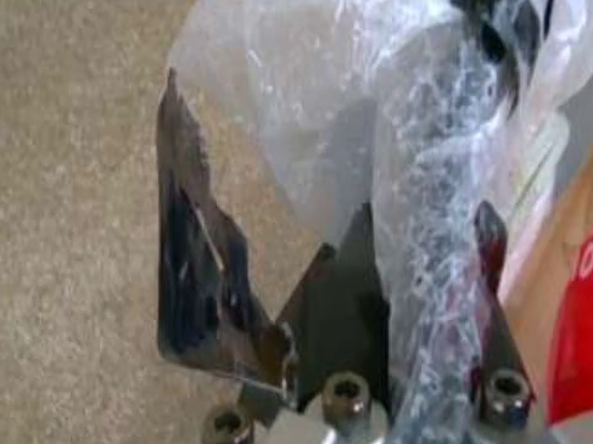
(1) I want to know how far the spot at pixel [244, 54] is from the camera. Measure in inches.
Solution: ~6 inches
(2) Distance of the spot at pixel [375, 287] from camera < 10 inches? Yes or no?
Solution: yes
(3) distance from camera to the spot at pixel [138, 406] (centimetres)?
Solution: ~39 centimetres
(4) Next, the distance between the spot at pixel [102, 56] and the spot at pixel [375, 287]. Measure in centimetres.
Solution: ~41 centimetres
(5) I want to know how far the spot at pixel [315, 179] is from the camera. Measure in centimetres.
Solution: ~15 centimetres
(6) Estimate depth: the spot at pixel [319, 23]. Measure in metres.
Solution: ~0.13 metres
